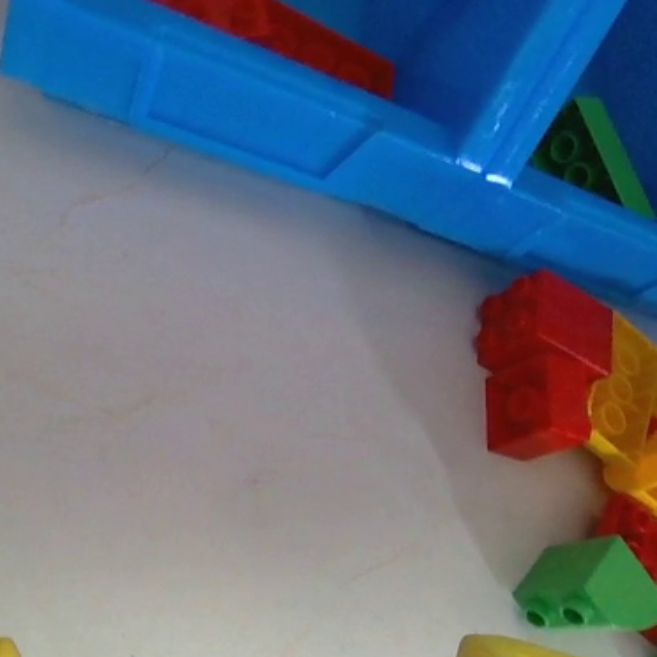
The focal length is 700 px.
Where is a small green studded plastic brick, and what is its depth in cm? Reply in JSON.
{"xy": [585, 583], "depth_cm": 22.7}
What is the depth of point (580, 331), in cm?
26.4
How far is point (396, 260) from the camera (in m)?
0.280
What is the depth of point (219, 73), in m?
0.196
